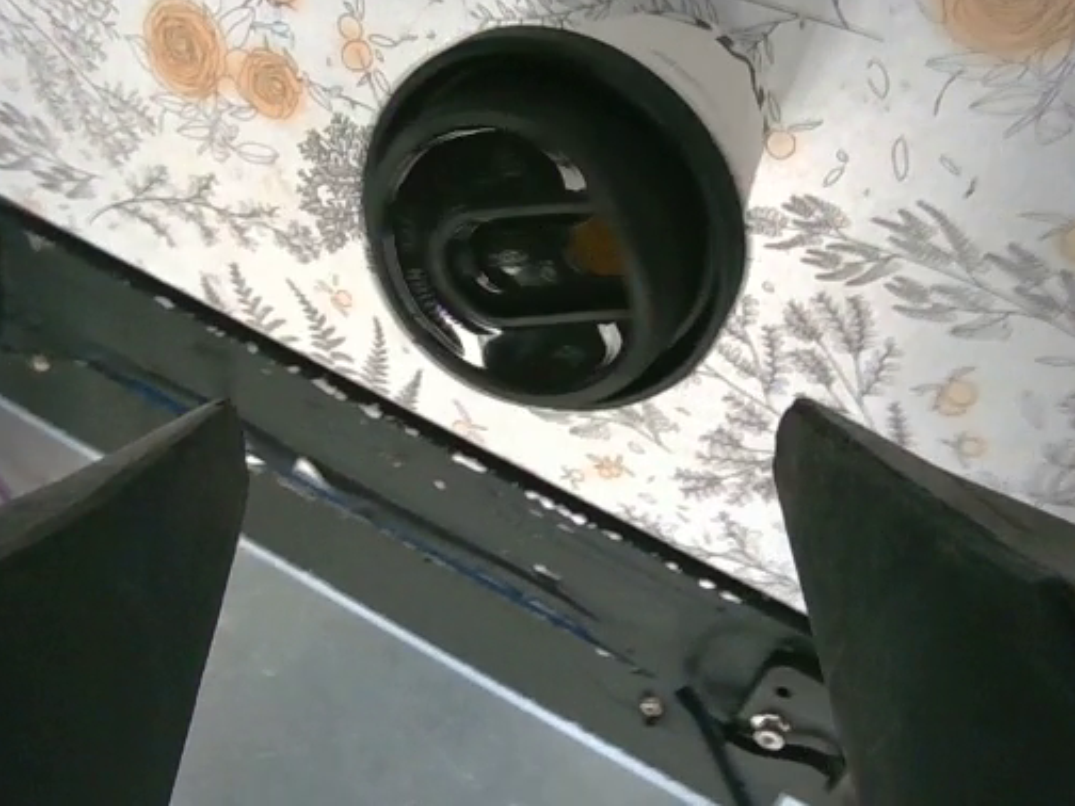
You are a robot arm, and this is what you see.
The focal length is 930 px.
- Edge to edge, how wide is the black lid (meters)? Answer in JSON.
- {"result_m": 0.080}
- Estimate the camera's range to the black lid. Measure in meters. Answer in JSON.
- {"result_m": 0.184}
